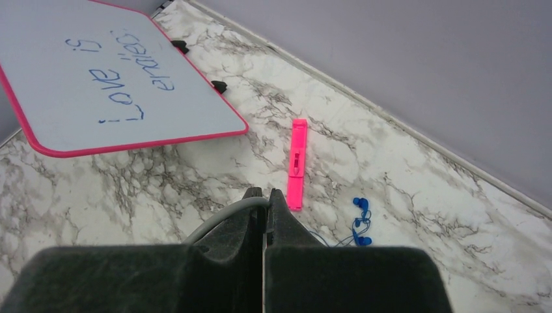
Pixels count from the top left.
- the spot at pixel (152,205) camera range: 0.493 m
- lens-to-spot at pixel (406,15) distance: 0.328 m
- closest between the spot at pixel (538,143) and the spot at pixel (383,78): The spot at pixel (538,143)
- camera proximity the spot at pixel (293,150) vs the spot at pixel (442,96): The spot at pixel (442,96)
- lens-to-spot at pixel (27,48) distance: 0.367 m
- direct distance the spot at pixel (538,143)–the spot at pixel (406,15): 0.222 m
- range the spot at pixel (442,96) to the spot at pixel (383,78): 0.093 m
- line length the spot at pixel (152,205) to the spot at pixel (293,150): 0.264 m
